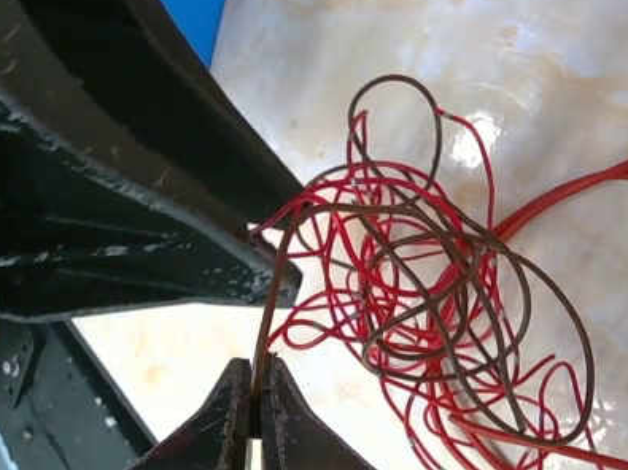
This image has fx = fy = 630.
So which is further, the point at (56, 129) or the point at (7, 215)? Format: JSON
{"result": "point at (7, 215)"}
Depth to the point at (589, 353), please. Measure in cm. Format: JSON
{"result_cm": 20.3}
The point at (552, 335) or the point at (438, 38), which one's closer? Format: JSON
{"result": "point at (552, 335)"}
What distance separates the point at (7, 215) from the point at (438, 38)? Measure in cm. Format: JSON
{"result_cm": 17.7}
